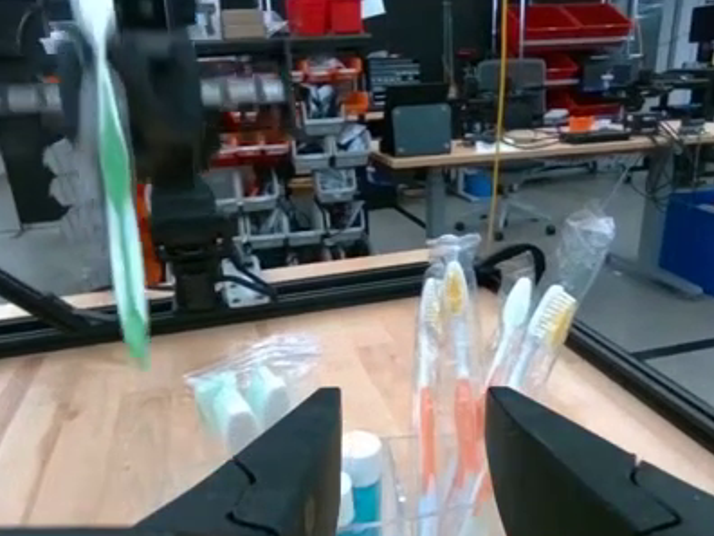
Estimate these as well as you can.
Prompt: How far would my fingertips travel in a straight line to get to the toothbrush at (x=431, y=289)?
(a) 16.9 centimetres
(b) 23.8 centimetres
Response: b

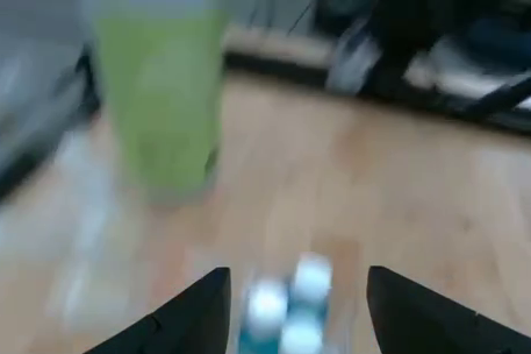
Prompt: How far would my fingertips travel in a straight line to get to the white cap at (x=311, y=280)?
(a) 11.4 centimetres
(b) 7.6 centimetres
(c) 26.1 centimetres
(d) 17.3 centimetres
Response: a

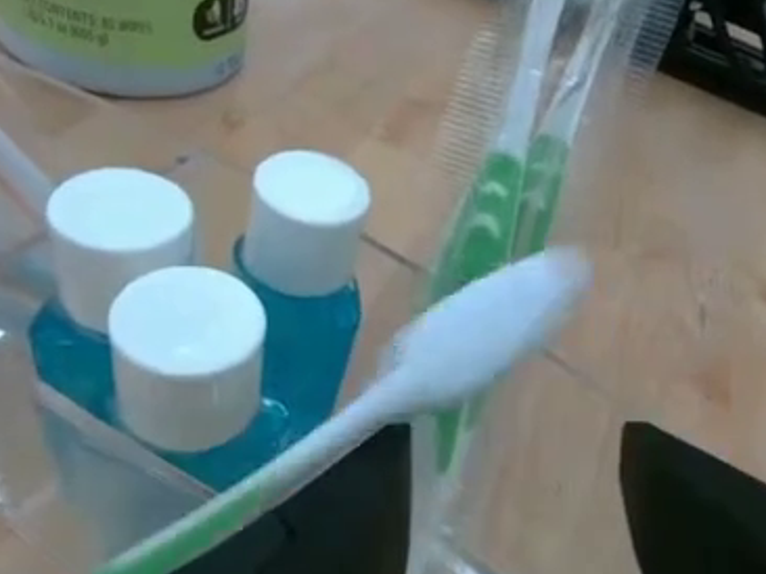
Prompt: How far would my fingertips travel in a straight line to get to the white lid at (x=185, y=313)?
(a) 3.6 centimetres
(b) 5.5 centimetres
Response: b

